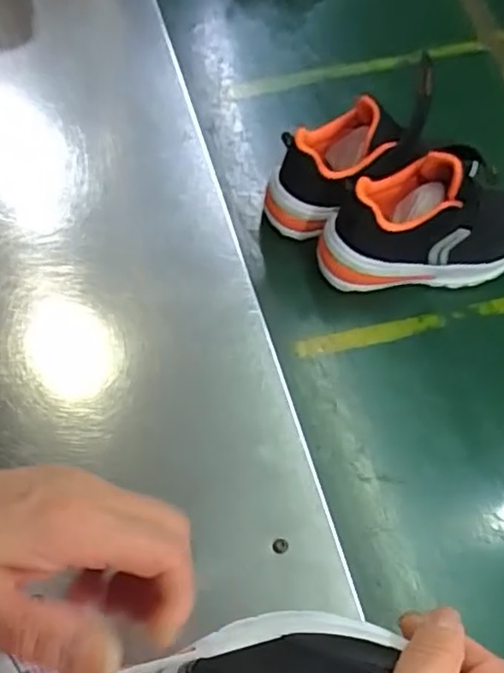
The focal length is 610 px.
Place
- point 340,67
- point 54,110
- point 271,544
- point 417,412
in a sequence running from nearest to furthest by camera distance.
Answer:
point 271,544 < point 417,412 < point 54,110 < point 340,67

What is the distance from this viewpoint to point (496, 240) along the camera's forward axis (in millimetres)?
653

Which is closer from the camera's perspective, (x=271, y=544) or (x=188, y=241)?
(x=271, y=544)

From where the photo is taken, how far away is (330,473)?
0.536m

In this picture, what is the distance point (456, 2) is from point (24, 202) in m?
0.569

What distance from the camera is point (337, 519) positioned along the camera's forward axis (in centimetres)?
51.2

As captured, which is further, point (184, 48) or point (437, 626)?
point (184, 48)

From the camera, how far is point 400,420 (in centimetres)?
57.9

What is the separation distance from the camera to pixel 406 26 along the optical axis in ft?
2.868

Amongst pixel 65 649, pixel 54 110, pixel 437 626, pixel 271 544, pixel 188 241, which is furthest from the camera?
pixel 54 110

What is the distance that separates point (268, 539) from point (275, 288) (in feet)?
0.991

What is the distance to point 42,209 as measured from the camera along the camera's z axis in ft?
2.643

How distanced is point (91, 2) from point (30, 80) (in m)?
0.133

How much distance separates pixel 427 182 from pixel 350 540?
0.337 meters

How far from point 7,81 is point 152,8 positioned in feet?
0.598

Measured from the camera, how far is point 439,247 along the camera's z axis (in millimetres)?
626

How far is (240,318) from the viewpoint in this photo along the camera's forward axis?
59.3cm

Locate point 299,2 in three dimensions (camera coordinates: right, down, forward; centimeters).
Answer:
(5.4, -40.9, 92.7)

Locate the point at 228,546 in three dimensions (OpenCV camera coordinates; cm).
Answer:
(-1.9, 17.1, 47.3)

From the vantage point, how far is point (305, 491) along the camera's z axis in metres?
0.503

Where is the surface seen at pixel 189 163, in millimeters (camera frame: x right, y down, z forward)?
(-66, -162, 670)

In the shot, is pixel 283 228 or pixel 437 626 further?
pixel 283 228

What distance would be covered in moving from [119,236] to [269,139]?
0.206m
